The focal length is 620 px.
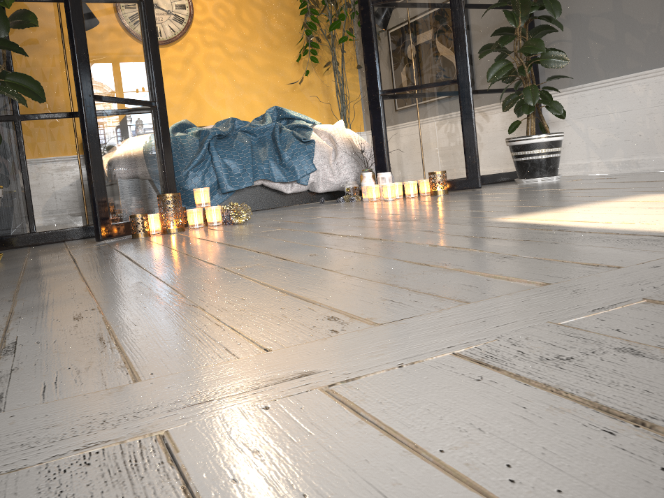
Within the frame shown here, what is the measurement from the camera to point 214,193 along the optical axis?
3.87m

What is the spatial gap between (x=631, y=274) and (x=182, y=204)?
125 inches

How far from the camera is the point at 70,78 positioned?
3091 millimetres

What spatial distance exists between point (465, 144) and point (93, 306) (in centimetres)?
284

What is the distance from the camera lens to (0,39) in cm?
236

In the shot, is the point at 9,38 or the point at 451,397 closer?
the point at 451,397

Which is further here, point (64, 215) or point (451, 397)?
point (64, 215)

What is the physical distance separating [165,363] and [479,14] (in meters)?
3.96

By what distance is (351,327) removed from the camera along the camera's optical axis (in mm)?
856

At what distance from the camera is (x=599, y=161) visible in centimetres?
402

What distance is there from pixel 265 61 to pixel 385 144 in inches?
115

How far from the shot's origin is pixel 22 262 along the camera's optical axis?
2.31m

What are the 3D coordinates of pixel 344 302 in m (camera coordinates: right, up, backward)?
(0.02, -0.09, -1.01)

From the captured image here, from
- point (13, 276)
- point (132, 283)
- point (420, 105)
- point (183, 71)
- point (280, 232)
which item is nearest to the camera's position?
point (132, 283)

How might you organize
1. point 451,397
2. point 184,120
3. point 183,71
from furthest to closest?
point 183,71, point 184,120, point 451,397

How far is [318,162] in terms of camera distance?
13.3ft

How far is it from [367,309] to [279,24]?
588 cm

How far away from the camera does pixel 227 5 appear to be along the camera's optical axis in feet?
19.8

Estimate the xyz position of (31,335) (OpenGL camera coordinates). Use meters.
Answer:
(-0.49, -0.14, -1.02)

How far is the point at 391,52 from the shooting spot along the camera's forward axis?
3.73 meters

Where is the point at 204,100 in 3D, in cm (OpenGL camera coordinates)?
(-126, 146, -601)

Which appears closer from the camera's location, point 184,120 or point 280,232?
point 280,232

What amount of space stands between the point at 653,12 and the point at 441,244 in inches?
113
